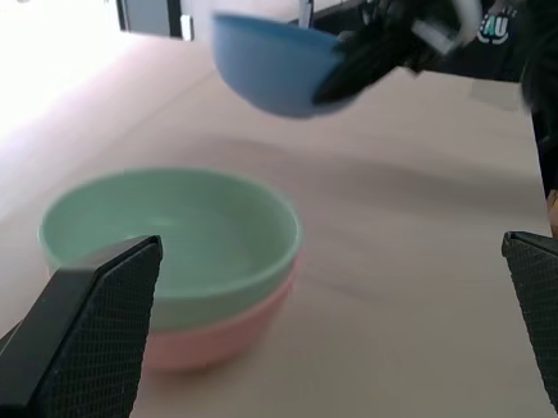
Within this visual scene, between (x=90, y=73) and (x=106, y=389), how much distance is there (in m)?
0.644

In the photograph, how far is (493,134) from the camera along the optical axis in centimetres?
52.6

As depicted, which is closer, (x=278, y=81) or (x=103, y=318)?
(x=103, y=318)

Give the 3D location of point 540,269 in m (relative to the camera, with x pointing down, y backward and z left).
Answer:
(0.011, -0.087, -0.046)

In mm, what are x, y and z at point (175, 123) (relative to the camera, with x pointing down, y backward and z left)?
(-89, -523, 106)

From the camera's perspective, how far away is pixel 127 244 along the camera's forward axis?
0.097 meters

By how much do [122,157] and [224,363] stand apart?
0.856 feet

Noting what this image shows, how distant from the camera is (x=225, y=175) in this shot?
0.322 metres

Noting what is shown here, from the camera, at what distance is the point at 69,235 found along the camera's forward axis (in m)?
0.284

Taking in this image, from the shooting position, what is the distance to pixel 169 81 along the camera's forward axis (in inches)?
24.68

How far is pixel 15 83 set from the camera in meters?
0.615

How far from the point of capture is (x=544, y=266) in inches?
3.36

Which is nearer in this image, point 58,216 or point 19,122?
point 58,216

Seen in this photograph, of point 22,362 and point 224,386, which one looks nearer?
point 22,362

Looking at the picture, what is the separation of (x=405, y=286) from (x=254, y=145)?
22.2 cm

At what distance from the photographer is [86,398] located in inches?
2.68

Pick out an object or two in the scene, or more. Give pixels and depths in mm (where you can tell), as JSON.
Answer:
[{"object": "green bowl", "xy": [174, 233], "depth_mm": 323}, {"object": "blue bowl", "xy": [274, 56]}]
